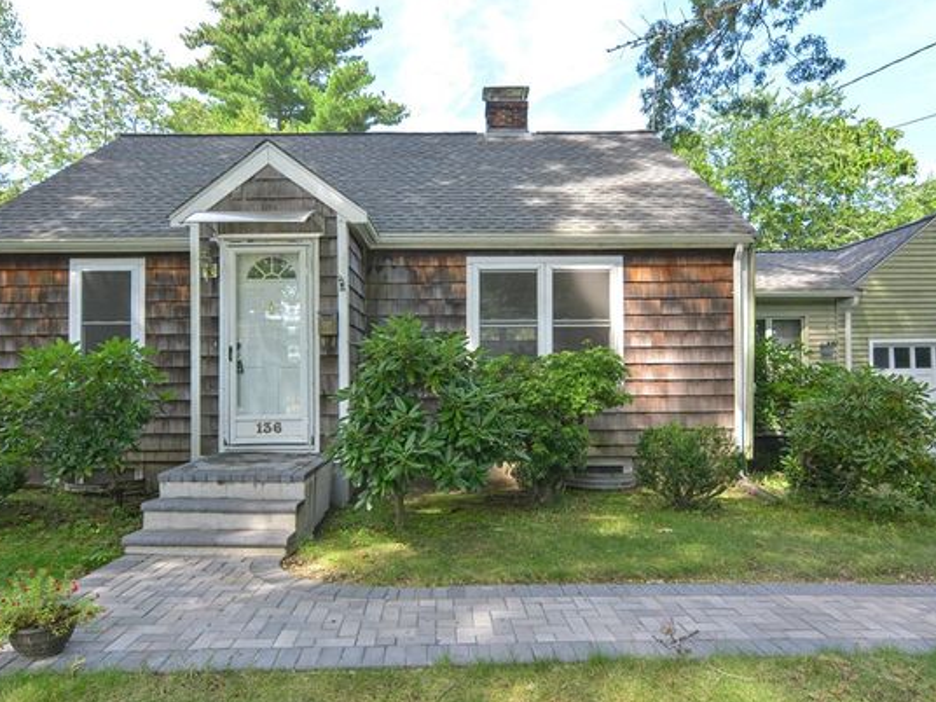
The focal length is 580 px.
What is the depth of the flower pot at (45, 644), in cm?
289.3
